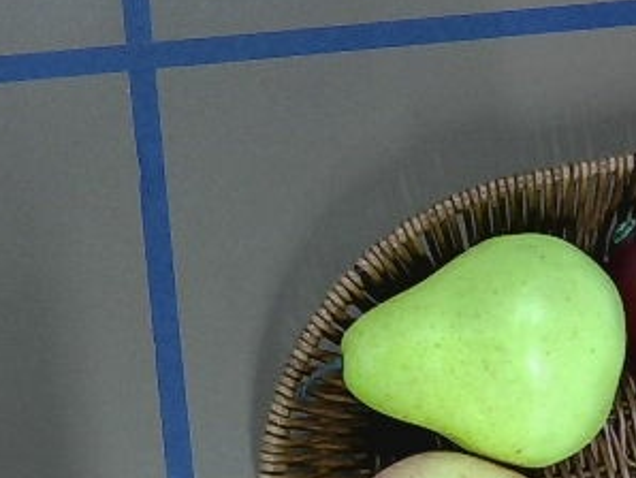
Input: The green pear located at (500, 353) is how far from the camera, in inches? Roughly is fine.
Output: Estimated at 12 inches.
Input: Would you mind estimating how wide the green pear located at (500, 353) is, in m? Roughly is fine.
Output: 0.07 metres, roughly.
